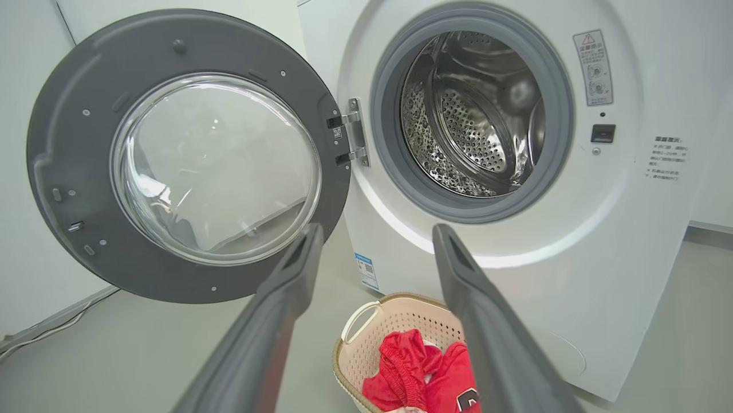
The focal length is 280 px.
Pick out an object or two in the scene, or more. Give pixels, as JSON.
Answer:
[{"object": "drum", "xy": [469, 127]}]

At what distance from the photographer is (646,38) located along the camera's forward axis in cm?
25.5

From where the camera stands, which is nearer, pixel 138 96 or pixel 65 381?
pixel 138 96

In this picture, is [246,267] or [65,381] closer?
[246,267]

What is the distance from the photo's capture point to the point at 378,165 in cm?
60.6

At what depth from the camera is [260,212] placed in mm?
477

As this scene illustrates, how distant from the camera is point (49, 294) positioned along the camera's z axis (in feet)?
2.995

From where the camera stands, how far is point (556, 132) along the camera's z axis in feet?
1.166

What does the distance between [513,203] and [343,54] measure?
40.0 cm

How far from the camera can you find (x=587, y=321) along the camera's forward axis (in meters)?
0.423

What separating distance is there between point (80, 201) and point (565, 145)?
0.649 metres

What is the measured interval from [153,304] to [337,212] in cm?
88.5

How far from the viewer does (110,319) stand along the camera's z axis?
99.4cm

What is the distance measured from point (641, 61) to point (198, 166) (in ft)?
1.810

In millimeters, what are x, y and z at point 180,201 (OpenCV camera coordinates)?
(-264, -36, 411)

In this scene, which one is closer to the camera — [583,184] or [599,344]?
[583,184]

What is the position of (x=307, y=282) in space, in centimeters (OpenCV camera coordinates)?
(-1.8, 1.8, 9.2)

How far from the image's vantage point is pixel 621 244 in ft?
1.138
